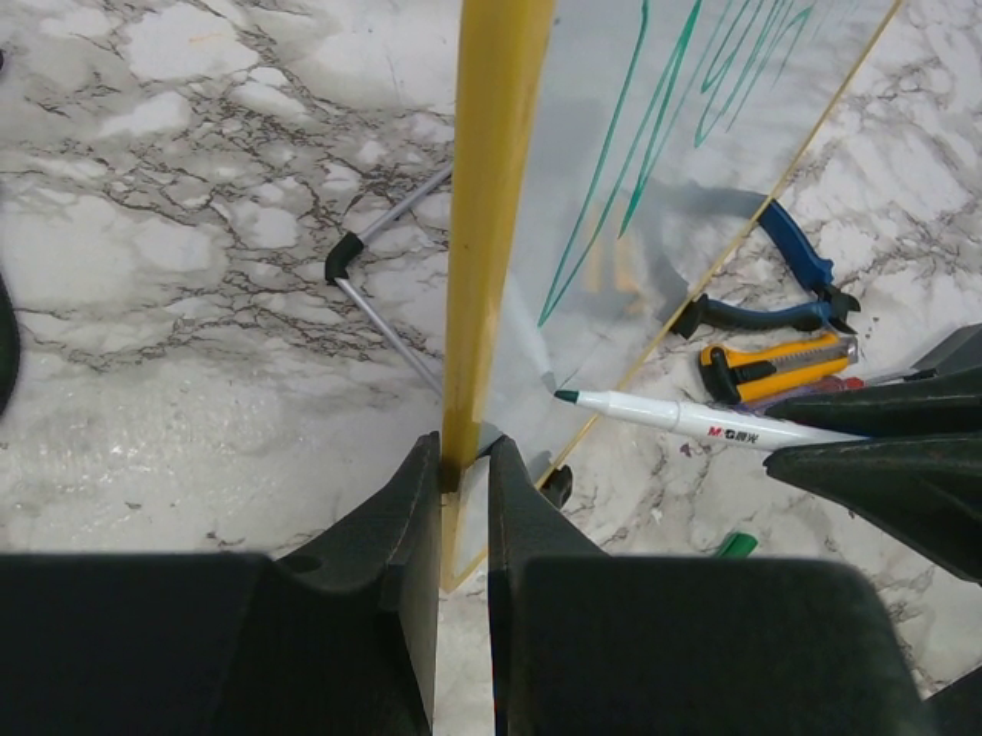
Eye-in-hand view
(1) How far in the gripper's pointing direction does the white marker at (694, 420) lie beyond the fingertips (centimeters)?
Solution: Looks like 1.8 cm.
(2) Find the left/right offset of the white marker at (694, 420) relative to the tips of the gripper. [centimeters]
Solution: Looks like 6.3 cm right.
